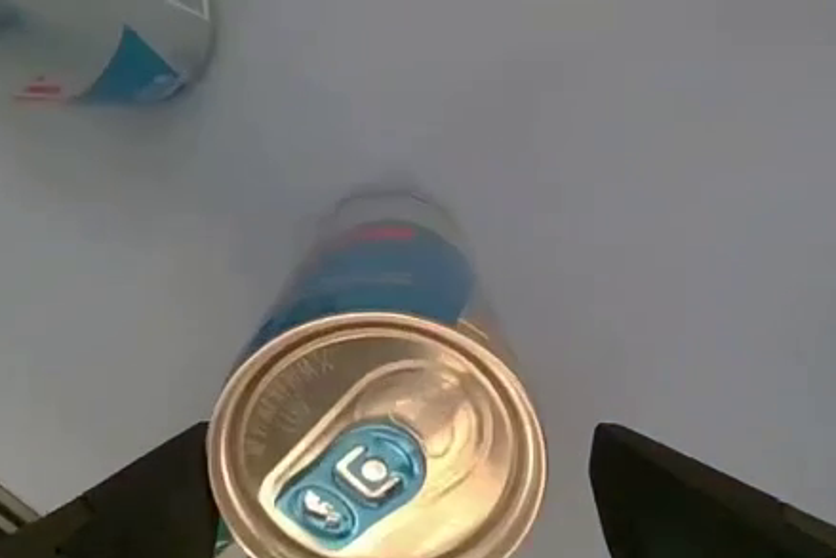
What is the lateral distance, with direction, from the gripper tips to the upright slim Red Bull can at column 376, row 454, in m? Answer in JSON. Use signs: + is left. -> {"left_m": 0.008}
